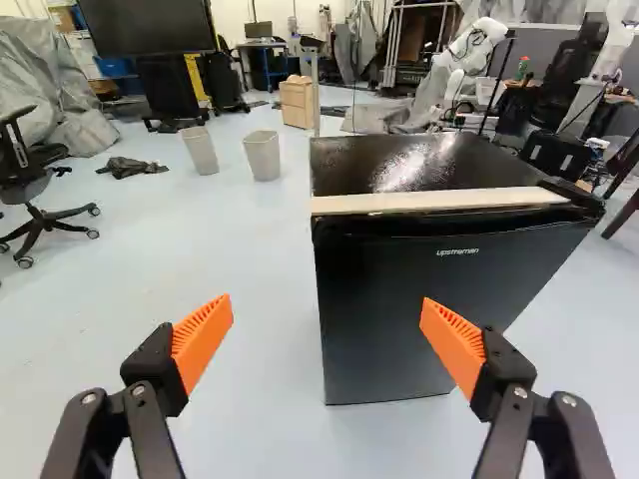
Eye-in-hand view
[INFO] Euclidean distance the spot at 220,273 to the spot at 165,228 (feet): 2.4
[INFO] range the spot at 126,153 to the spot at 280,171 (feet): 7.4
[INFO] deeper object, the spot at 453,415 vs the spot at 220,273: spot at 220,273
[INFO] the spot at 273,271 or the spot at 126,153 in front: spot at 273,271
[INFO] which farther the spot at 165,228 vs the spot at 280,171: spot at 280,171
[INFO] depth to the spot at 230,43 (feet): 17.6
